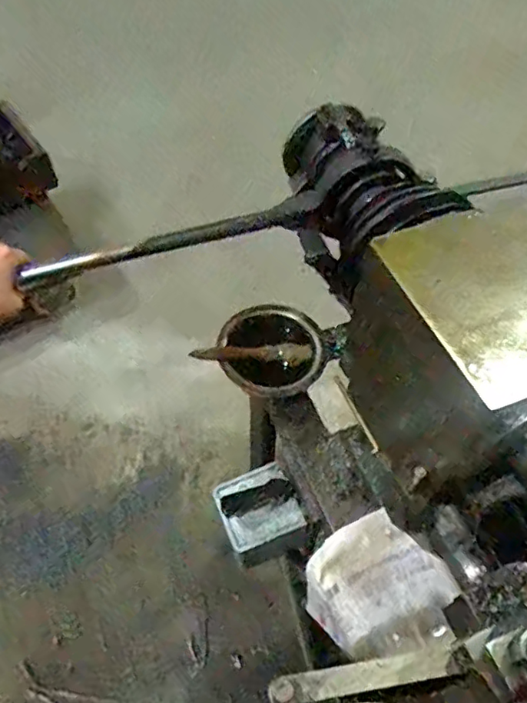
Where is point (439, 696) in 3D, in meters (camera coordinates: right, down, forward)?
(0.125, 0.244, 0.398)

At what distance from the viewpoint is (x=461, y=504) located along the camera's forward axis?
504 mm

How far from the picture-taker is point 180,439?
1.513 metres

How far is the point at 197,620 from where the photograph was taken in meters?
1.225

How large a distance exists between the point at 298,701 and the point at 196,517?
36.95 inches

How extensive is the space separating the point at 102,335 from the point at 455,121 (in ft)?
3.382

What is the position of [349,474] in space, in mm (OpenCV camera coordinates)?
(102, 146, 665)

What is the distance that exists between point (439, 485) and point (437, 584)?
11.6cm

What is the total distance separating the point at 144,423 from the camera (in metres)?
1.550

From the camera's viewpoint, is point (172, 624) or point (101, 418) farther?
point (101, 418)

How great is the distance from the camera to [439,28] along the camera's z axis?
0.917 metres

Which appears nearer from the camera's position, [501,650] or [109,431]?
[501,650]

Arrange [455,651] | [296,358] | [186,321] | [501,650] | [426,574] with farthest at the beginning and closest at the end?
1. [186,321]
2. [296,358]
3. [426,574]
4. [455,651]
5. [501,650]

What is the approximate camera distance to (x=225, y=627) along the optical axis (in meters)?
1.206

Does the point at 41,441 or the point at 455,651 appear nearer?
the point at 455,651

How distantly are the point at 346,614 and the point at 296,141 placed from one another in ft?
1.693

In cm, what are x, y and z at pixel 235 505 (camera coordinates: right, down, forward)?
(-3.4, 18.6, 67.8)

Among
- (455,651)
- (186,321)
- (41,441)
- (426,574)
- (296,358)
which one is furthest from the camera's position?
(186,321)

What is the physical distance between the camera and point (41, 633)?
1179 millimetres

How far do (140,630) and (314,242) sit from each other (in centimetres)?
99.6

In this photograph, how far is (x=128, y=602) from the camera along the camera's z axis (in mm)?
1240

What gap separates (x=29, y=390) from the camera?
4.817ft

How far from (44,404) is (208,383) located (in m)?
0.438
